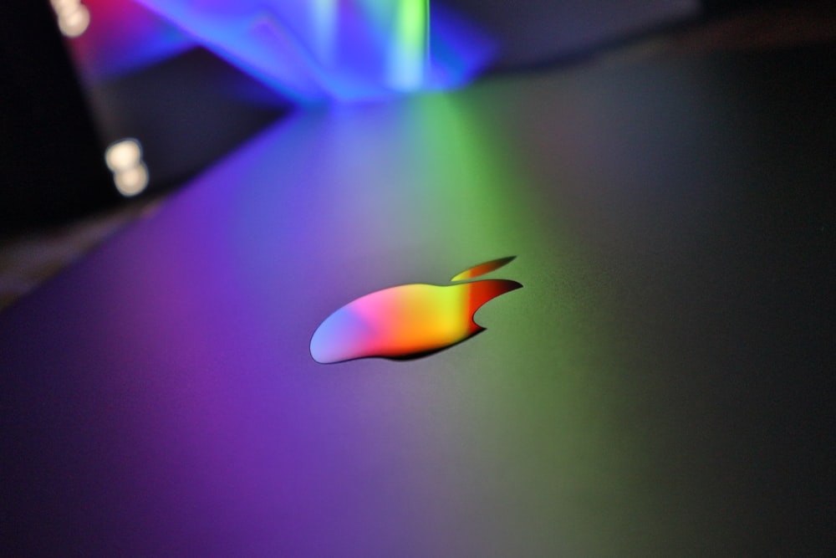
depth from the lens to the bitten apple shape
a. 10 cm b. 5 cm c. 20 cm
c

